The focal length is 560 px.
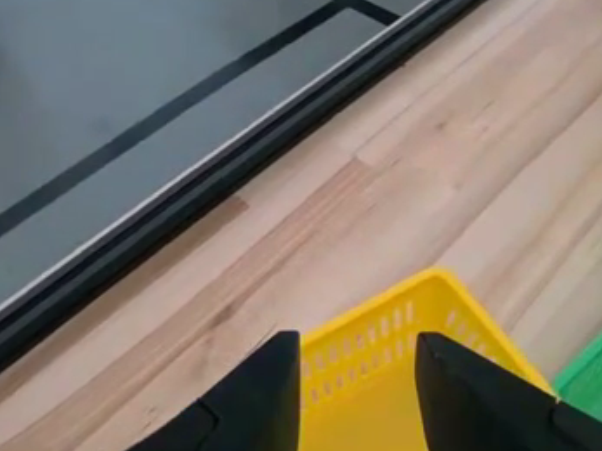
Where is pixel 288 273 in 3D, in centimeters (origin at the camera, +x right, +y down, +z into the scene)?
(-0.7, 2.9, 33.5)

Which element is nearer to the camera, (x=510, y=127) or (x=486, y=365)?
(x=486, y=365)

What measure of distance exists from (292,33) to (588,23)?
155.0 cm

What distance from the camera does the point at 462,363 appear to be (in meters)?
0.087

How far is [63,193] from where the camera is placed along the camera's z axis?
60.79 inches

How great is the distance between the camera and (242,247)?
0.349m

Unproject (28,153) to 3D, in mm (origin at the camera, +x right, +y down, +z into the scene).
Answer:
(-787, -206, 1648)

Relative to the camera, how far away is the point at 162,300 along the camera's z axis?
0.329 m

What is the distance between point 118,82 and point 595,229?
5.673 feet

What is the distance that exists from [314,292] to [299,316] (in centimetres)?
1.8

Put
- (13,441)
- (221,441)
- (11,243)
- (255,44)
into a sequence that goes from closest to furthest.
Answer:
(221,441)
(13,441)
(11,243)
(255,44)

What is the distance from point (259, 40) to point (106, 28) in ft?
1.821

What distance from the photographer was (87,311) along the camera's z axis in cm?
32.8

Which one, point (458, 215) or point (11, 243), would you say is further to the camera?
point (11, 243)

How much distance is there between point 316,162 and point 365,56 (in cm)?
9.8

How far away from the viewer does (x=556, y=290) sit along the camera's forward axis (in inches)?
12.35

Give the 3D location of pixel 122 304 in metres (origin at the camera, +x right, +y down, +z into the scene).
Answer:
(-0.105, 0.047, 0.329)

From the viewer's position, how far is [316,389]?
0.264m

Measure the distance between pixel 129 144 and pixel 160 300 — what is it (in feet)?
4.619

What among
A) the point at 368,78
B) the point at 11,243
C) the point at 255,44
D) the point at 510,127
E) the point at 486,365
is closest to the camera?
the point at 486,365

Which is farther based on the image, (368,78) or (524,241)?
(368,78)

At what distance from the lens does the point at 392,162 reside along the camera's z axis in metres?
0.384

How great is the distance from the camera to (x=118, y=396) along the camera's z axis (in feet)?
0.963
